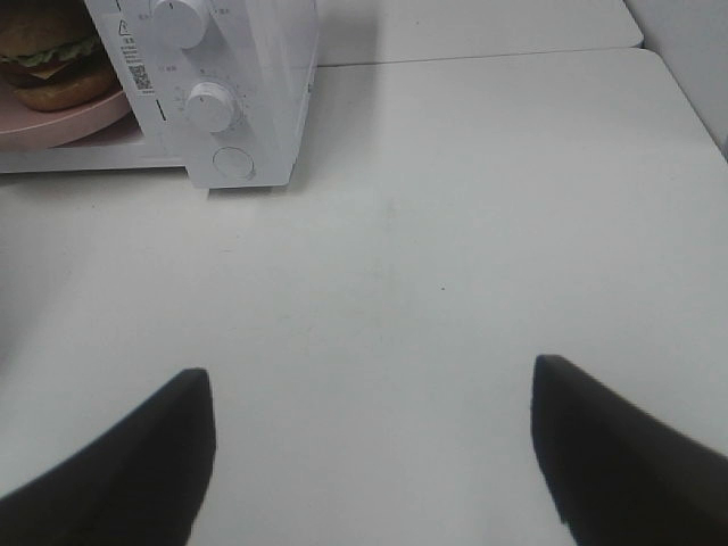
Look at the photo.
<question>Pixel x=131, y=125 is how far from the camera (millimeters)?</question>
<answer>520mm</answer>
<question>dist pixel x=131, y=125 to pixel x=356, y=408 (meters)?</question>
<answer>0.332m</answer>
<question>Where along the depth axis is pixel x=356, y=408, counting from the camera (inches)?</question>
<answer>15.0in</answer>
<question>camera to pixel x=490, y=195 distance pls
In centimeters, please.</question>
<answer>50.9cm</answer>
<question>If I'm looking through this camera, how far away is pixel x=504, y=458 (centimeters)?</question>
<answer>35.0cm</answer>
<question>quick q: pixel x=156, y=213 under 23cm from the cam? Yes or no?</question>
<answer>no</answer>
